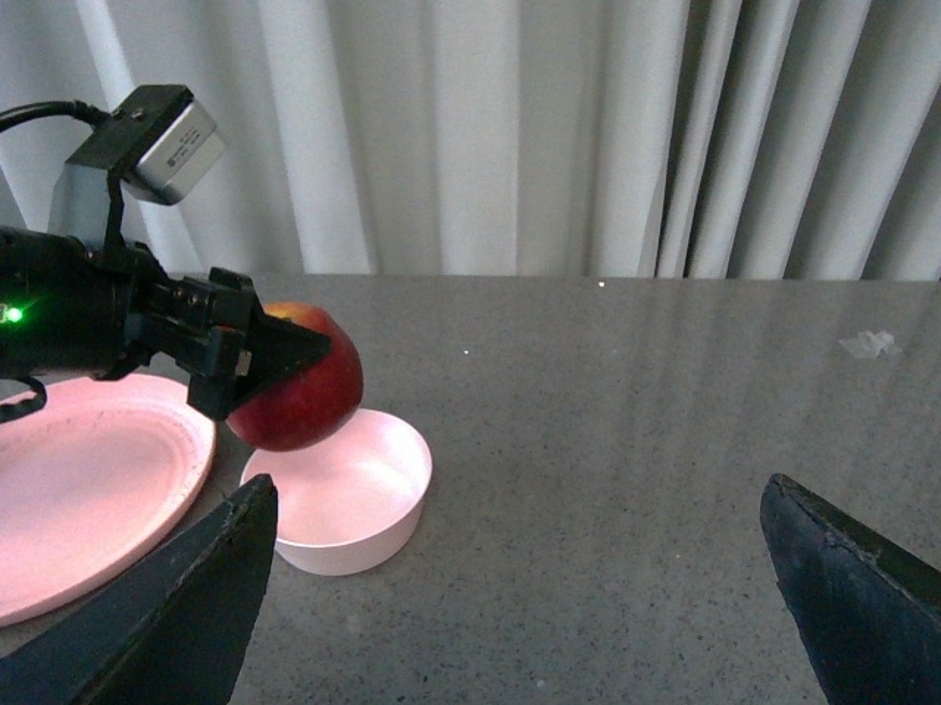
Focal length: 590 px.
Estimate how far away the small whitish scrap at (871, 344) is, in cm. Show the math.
Real size ≈ 5.6 cm
Endpoints: (841, 344), (896, 344)
Size in the image = 896 - 841 = 55 px
Depth = focal length * real size / size in the image = 590 * 5.6 / 55 = 60.1 cm
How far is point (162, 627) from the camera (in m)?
0.068
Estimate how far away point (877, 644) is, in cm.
7.6
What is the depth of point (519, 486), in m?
0.428
